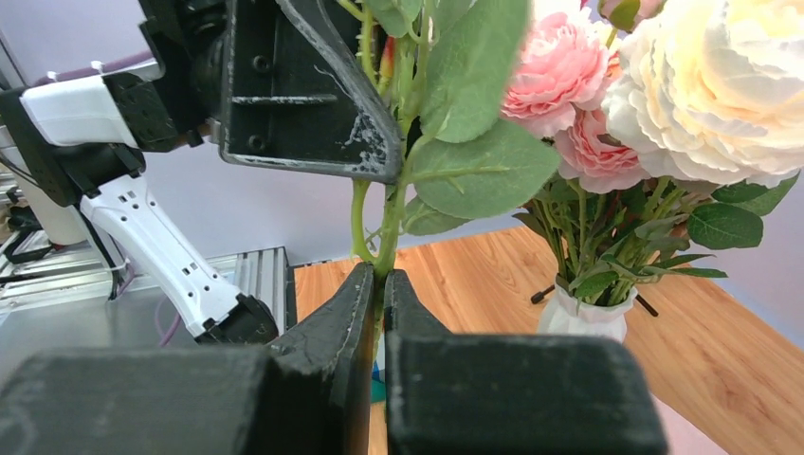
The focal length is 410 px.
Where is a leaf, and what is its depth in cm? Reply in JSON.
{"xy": [473, 56], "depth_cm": 10.8}
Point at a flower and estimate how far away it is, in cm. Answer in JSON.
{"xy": [704, 100], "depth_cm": 13.3}
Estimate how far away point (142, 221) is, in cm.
45.2
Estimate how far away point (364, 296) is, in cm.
11.0
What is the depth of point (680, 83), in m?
0.136
